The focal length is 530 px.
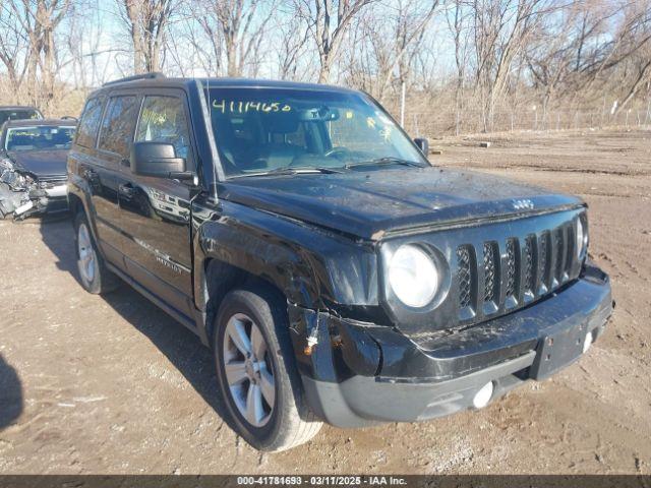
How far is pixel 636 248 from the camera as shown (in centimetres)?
636

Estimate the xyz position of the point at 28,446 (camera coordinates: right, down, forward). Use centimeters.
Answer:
(-162, 111, 293)

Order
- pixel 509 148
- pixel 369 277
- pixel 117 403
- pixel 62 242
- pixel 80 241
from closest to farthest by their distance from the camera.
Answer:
pixel 369 277 → pixel 117 403 → pixel 80 241 → pixel 62 242 → pixel 509 148

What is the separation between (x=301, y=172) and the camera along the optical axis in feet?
10.6

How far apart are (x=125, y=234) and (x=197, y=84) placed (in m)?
1.42

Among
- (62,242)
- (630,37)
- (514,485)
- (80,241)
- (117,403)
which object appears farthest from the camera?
(630,37)

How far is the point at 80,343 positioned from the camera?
4.24 m

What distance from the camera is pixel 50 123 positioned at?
34.0 ft

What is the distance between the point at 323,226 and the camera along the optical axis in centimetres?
235

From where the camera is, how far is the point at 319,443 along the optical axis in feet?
9.57

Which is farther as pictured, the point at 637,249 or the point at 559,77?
the point at 559,77

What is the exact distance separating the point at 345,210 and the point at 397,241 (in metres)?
0.30

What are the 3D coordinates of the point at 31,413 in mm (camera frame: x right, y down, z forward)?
(-1793, 1031, 3256)

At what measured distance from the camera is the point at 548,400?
328 cm

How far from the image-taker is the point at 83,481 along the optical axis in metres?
2.65

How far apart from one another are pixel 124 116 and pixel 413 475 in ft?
11.2

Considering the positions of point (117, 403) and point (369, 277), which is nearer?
point (369, 277)

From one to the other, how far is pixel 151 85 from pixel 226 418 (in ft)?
7.99

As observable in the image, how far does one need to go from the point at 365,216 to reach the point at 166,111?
79.6 inches

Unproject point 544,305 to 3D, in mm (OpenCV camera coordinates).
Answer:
(1071, 301, 2611)

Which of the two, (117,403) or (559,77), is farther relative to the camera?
(559,77)

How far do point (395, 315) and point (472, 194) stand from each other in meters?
0.86

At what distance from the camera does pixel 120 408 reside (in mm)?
3303
